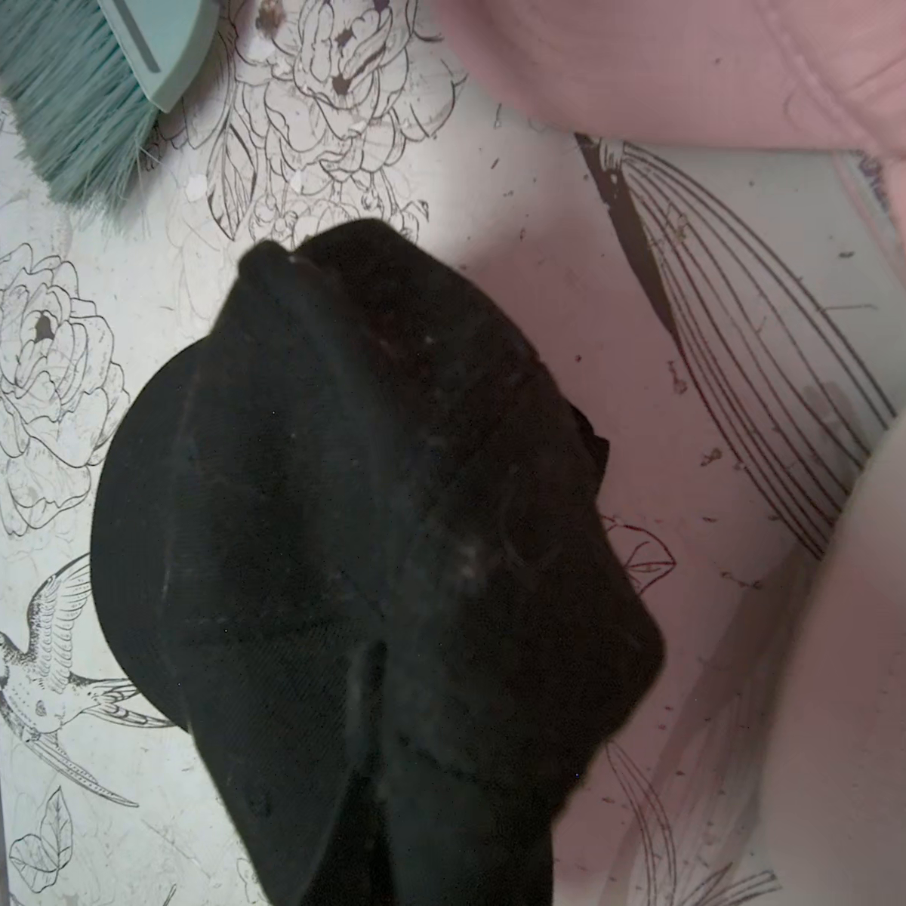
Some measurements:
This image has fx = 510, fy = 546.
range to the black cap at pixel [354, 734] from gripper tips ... 0.019 m
